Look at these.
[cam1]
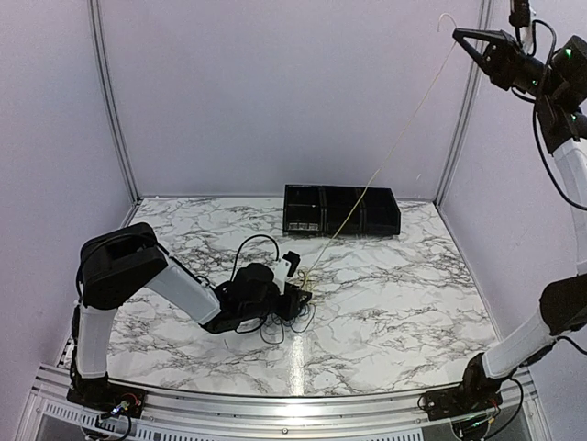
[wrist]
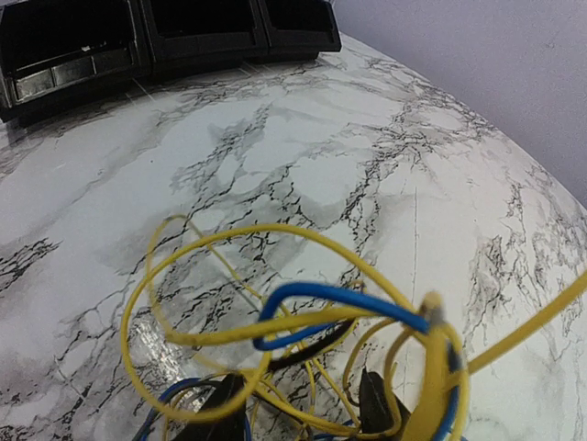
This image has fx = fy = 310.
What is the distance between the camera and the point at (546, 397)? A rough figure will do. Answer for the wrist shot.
Its depth is about 13cm.

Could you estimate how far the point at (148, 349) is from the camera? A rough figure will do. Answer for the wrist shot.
Depth: 11cm.

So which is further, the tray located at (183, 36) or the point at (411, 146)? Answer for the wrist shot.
That's the point at (411, 146).

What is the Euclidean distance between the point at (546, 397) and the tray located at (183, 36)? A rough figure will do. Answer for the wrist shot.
The distance is about 38cm.

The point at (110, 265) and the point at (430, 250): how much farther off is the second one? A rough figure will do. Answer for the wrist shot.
Roughly 6cm.

